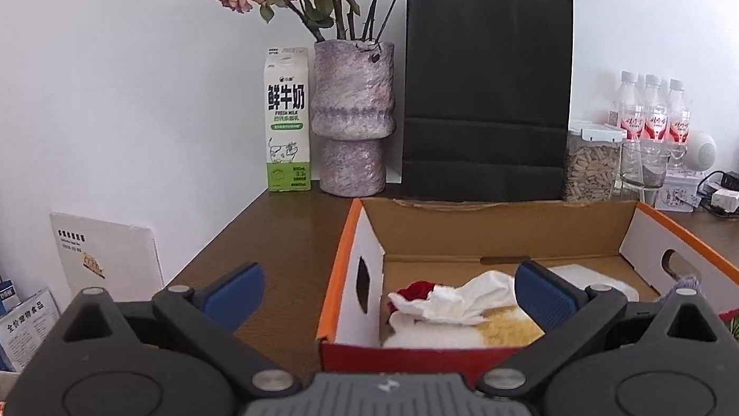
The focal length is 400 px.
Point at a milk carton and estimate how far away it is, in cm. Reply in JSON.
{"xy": [286, 69], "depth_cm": 59.1}
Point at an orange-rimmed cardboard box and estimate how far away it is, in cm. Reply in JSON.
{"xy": [394, 244], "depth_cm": 41.2}
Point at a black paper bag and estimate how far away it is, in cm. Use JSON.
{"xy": [488, 62], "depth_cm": 55.8}
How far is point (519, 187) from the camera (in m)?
0.59
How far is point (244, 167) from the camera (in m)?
0.73
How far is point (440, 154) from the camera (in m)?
0.59
